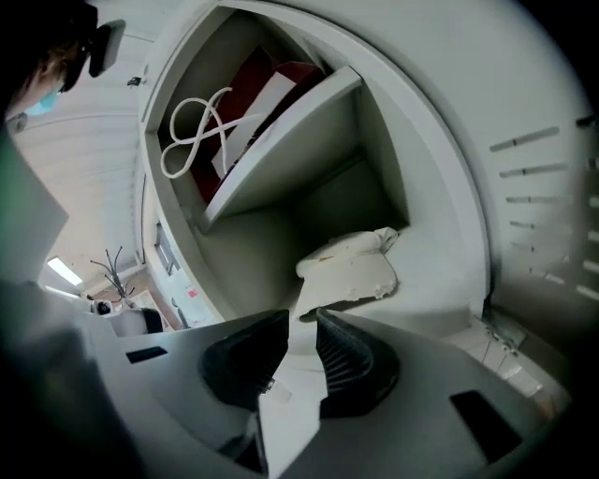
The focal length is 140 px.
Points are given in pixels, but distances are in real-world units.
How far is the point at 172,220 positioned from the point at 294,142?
0.609ft

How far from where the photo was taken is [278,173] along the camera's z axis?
0.630ft

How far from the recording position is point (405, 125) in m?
0.084

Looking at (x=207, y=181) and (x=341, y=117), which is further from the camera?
(x=207, y=181)

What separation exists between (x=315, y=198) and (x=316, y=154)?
24.9 centimetres

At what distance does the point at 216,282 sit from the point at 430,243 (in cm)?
30.0

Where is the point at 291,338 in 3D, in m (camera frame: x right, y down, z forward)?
(-0.012, 0.124, 0.157)

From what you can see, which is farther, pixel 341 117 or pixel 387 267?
pixel 387 267

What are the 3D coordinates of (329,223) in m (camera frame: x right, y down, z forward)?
(0.096, -0.055, 0.459)

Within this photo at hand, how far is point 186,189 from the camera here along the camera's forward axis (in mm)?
185

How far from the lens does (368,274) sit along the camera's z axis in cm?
15.1

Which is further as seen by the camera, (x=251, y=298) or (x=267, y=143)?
(x=251, y=298)

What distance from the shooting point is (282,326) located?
0.094 m

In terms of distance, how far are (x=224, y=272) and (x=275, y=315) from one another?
13.5cm

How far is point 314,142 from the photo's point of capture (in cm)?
15.9

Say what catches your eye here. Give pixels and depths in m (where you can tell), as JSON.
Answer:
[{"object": "shelf", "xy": [282, 140], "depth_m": 0.117}, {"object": "vented grey locker door", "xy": [544, 186]}, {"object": "white rope handle", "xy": [214, 113]}]

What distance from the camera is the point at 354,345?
0.202 feet

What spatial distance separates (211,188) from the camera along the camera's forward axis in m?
0.226
